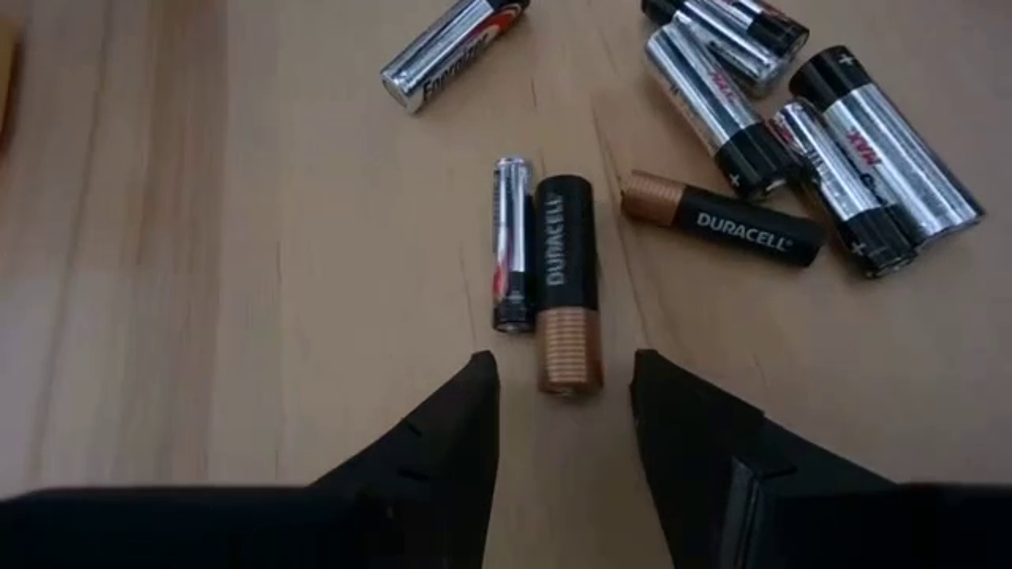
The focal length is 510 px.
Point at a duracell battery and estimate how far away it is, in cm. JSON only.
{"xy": [666, 203], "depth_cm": 11.7}
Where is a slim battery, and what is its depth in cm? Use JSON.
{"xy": [756, 165], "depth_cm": 11.3}
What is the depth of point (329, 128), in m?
0.152
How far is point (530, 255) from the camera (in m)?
0.120
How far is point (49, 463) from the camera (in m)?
0.130
